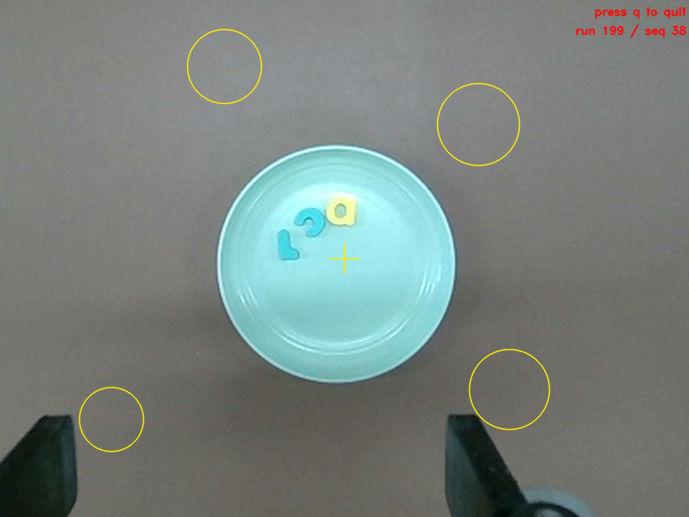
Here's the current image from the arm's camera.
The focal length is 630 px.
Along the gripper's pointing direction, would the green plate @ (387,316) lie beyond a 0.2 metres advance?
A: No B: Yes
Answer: B: Yes
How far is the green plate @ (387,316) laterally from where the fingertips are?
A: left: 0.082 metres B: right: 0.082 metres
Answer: B: right: 0.082 metres
